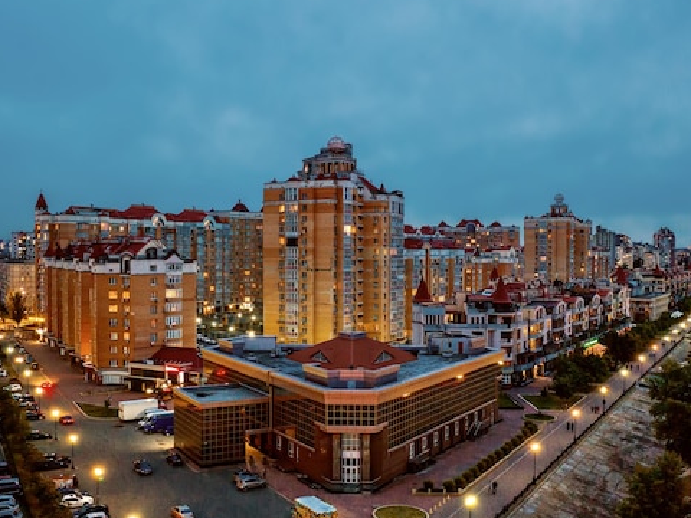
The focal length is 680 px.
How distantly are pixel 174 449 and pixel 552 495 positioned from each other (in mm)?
30396

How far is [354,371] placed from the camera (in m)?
49.6

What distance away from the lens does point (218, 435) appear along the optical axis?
5387 cm

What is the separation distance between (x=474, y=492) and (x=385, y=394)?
927cm

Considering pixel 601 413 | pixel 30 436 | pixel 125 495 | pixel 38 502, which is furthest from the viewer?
pixel 601 413

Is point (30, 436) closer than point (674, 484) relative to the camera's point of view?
No

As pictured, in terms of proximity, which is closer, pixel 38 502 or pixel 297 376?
pixel 38 502

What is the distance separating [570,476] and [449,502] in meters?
14.0

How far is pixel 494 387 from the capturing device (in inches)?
2635

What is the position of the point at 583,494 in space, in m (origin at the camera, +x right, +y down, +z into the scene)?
(18.54, 18.36, 53.73)

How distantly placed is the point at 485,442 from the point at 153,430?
30.3 meters

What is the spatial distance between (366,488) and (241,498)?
8.80 m

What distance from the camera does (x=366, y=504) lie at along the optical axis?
4607 centimetres

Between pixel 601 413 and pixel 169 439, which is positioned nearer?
pixel 169 439

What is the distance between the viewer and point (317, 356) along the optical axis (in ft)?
177

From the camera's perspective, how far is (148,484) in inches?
1938

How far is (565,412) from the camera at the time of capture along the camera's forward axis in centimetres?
7306

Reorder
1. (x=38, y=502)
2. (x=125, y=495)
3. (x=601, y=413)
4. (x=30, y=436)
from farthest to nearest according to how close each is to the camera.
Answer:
(x=601, y=413)
(x=30, y=436)
(x=125, y=495)
(x=38, y=502)

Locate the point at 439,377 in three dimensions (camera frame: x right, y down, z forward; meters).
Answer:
(7.74, 9.79, 56.40)

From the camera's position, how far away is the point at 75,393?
259 feet

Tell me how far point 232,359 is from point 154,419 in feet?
31.5

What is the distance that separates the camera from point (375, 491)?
159ft

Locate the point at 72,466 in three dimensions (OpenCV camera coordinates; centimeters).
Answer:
(-2121, 1619, 5251)
